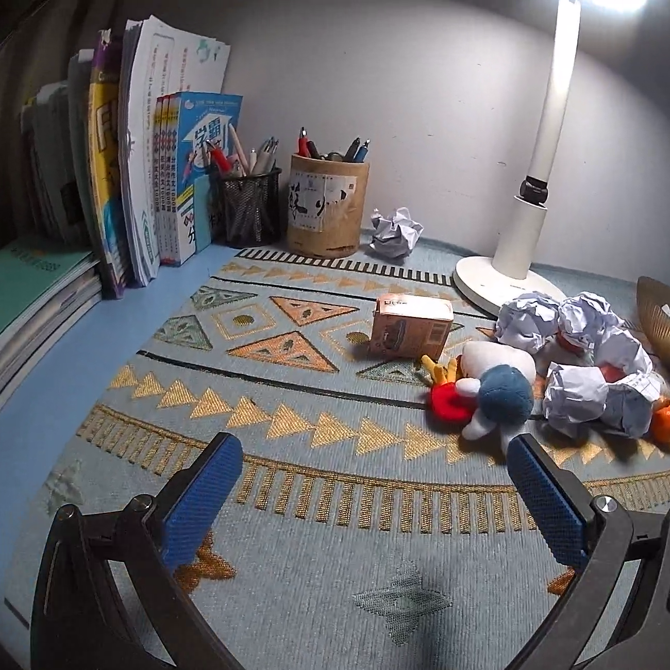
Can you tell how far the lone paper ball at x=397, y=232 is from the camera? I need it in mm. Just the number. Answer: 361
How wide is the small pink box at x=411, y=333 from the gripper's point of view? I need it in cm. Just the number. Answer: 5.7
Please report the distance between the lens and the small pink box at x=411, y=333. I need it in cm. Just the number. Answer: 23.1
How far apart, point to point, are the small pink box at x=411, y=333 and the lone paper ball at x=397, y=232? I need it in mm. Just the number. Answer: 180
